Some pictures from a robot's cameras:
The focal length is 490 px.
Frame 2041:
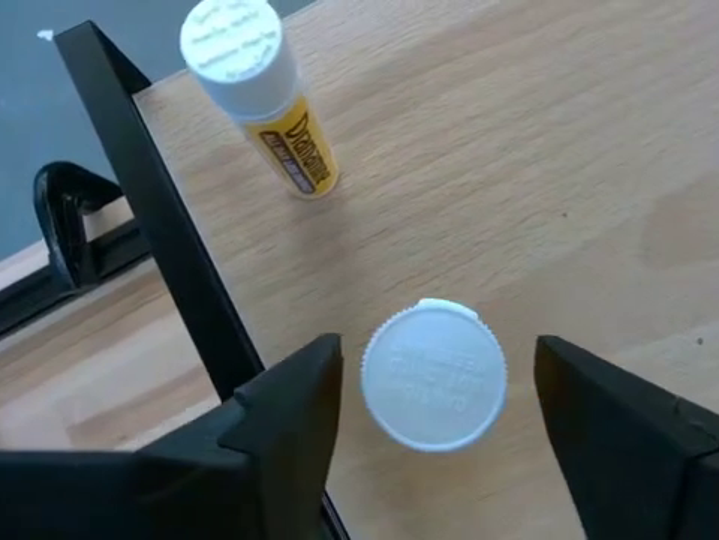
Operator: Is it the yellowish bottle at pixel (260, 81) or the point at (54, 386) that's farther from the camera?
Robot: The point at (54, 386)
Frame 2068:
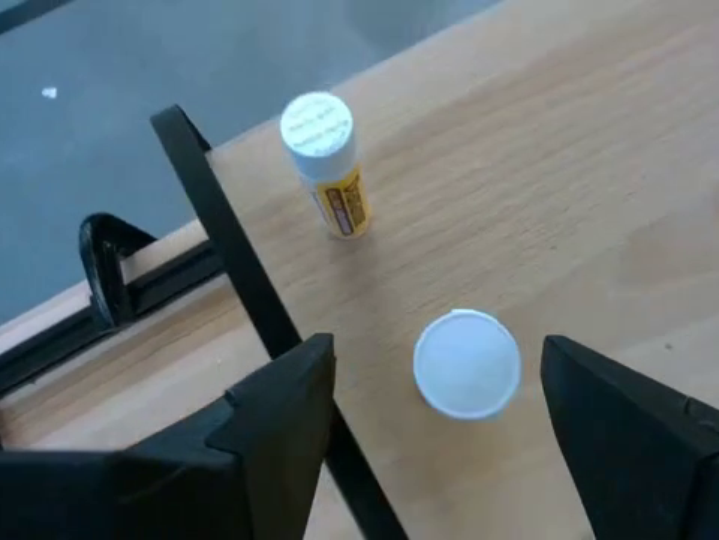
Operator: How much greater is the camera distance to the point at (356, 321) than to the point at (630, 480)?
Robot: 112 millimetres
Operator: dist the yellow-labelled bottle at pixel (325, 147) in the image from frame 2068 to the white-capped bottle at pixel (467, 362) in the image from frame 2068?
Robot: 63 millimetres
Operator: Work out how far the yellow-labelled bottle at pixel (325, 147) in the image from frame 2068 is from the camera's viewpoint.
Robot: 122 millimetres
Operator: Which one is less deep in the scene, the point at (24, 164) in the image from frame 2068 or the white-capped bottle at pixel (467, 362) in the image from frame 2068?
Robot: The white-capped bottle at pixel (467, 362) in the image from frame 2068
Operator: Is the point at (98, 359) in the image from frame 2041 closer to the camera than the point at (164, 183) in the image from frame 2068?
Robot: Yes
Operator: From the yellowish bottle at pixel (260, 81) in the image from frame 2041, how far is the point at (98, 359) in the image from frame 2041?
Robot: 285 millimetres
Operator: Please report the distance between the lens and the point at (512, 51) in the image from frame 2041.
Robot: 157 millimetres
